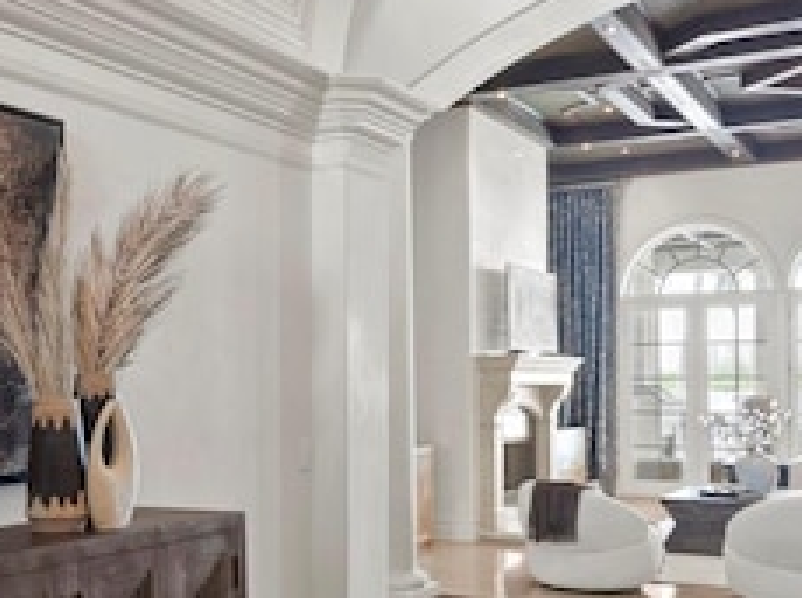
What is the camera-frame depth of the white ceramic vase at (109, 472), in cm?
292.4
